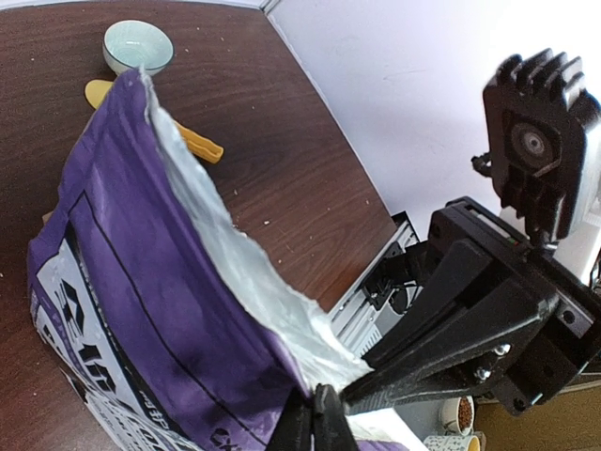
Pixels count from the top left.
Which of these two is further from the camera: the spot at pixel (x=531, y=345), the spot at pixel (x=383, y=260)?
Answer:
the spot at pixel (x=383, y=260)
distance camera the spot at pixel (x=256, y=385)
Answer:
0.092 meters
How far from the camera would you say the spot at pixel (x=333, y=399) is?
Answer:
0.080 meters
